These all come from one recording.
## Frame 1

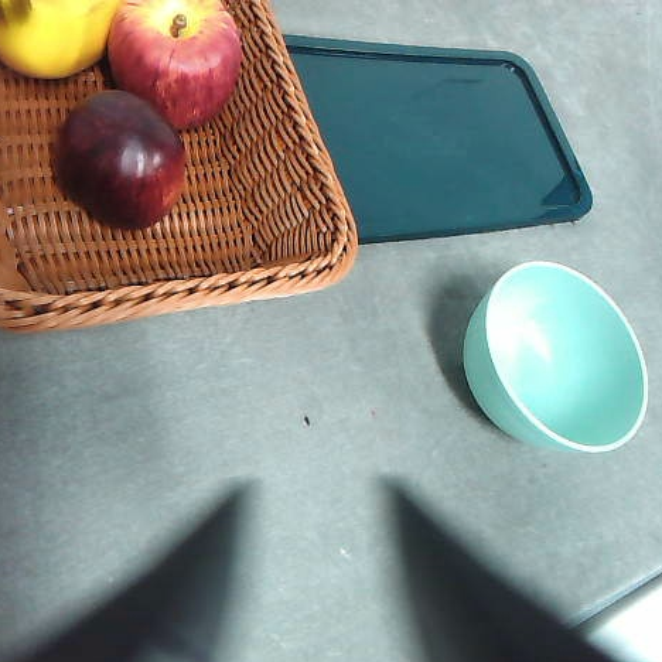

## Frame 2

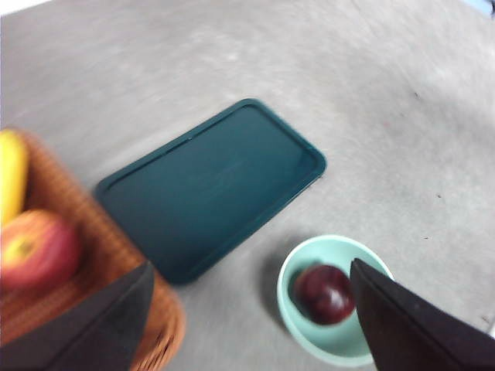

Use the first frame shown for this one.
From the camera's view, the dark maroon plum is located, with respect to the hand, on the left.
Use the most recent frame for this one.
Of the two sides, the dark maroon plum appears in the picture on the right.
